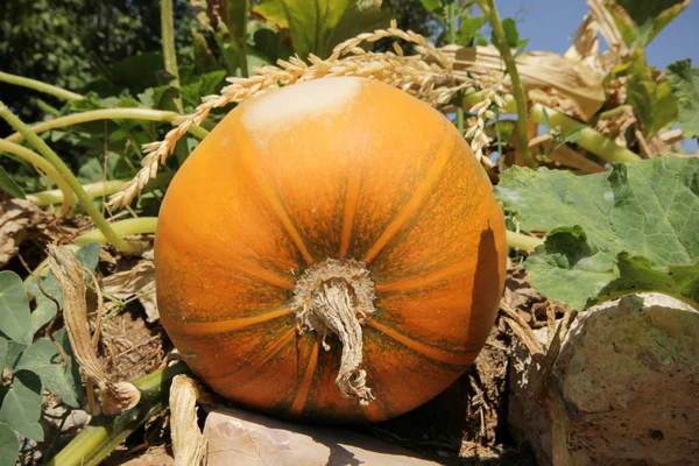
Width across the pumpkin stem near (338, 316), please. Measure in cm.
Answer: 4.8
Which has the larger depth value, the pumpkin stem near (338, 316) or the dry grass near (340, 63)?
Answer: dry grass
For this image, determine the depth of the pumpkin near (330, 252). Measure in cm.
Answer: 70.4
What's the physical length of the dried pumpkin stem near (82, 332)? Measure in cm.
Answer: 12.1
Estimate the distance between the camera and the cracked dry leaf near (539, 75). Measure in cm.
Answer: 113.6
What is the distance between the hairy stem near (106, 115) and the dry grass near (340, 63), measured point to point? Measure in cm.
Answer: 24.5
